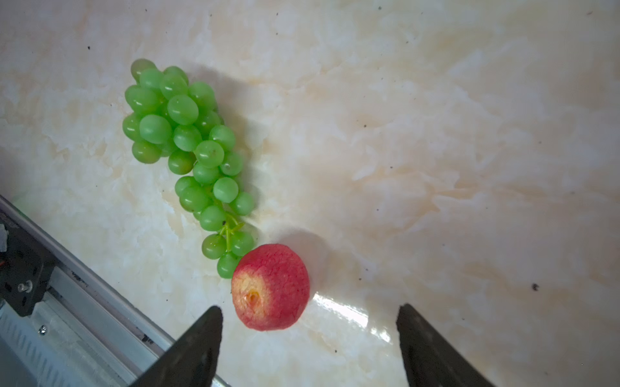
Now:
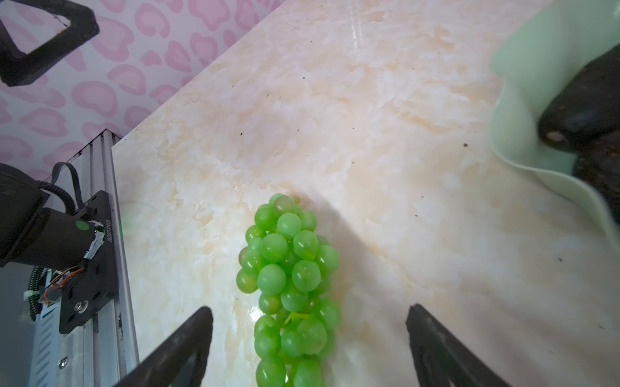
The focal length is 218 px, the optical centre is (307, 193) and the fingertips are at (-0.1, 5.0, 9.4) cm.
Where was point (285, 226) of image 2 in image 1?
[149, 82]
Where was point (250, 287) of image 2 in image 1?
[149, 155]
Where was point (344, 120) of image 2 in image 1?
out of view
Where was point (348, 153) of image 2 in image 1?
[203, 7]
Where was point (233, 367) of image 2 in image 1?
[184, 235]
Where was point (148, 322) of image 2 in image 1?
[100, 257]
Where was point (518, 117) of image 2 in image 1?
out of view
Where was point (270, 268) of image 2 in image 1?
[147, 118]
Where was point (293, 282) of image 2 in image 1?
[174, 120]
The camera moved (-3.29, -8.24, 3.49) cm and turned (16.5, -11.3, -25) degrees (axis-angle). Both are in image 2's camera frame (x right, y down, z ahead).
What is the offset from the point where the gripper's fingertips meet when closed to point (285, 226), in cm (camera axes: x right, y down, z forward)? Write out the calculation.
Same point in image 1: (149, 82)
Lens distortion: small
Without the rotation = (149, 82) rotated by (-16.5, 11.3, 25) degrees = (255, 121)
Disparity in y = 121 - 226 = -105 px
Pixels from centre = 121 - 193 = -72 px
Depth = (focal length · move down - pixels from centre · move ahead) / disparity = (218 · (-8.24) - (-72) · 3.49) / (-105) = (-1796.32 - (-251.28)) / (-105) = -1545.04 / (-105) = 14.7 cm
Right of the camera = (x - centre x) · depth / focal length = (285 - 307) · 14.7 / 218 = -1.5 cm
Down from the camera = (y - centre y) · depth / focal length = (226 - 193) · 14.7 / 218 = 2.2 cm
From the fingertips = (right, down, depth) - fingertips = (-1.5, 2.2, 14.7) - (-0.1, 5.0, 9.4) = (-1.4, -2.8, 5.3) cm
Between the fingers? no
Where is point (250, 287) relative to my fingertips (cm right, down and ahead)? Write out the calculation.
Same point in image 1: (149, 155)
Lens distortion: small
Without the rotation = (149, 155) rotated by (-16.5, 11.3, 25) degrees = (224, 171)
Disparity in y = 171 - 287 = -116 px
Pixels from centre = 171 - 193 = -22 px
Depth = (focal length · move down - pixels from centre · move ahead) / disparity = (218 · (-8.24) - (-22) · 3.49) / (-116) = (-1796.32 - (-76.78)) / (-116) = -1719.54 / (-116) = 14.8 cm
Right of the camera ≈ -3.9 cm
Down from the camera ≈ 6.0 cm
From the fingertips = (right, down, depth) - fingertips = (-3.9, 6.0, 14.8) - (-0.1, 5.0, 9.4) = (-3.8, 1.0, 5.4) cm
Between the fingers? no
